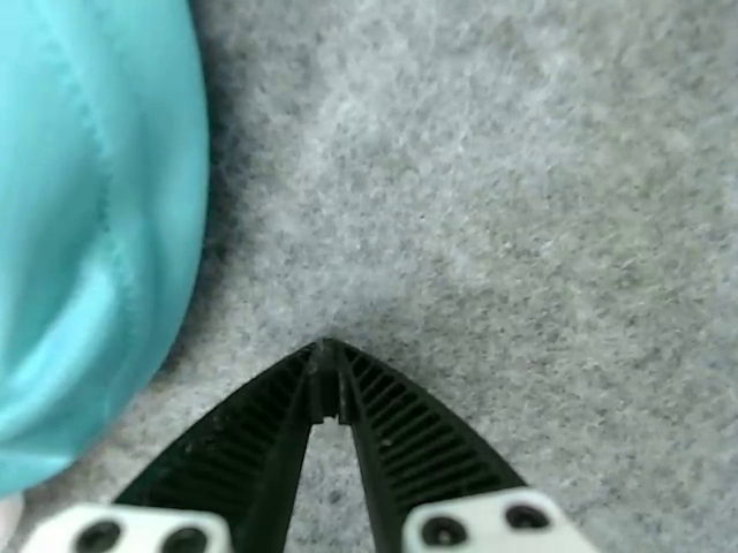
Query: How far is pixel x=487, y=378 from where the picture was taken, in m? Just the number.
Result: 0.12
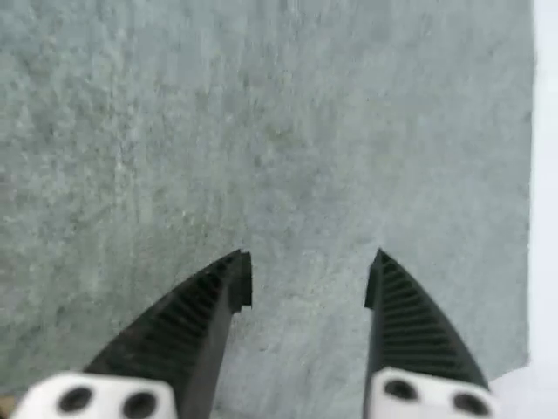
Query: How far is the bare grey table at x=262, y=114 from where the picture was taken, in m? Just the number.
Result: 0.22
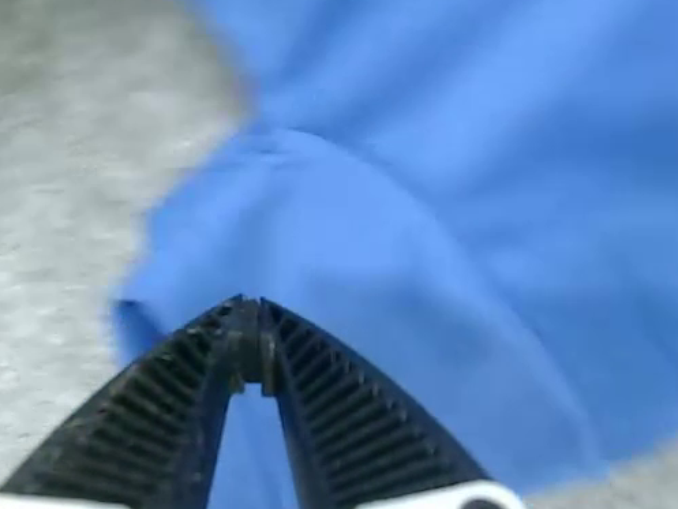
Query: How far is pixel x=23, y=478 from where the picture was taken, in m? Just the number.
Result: 0.08
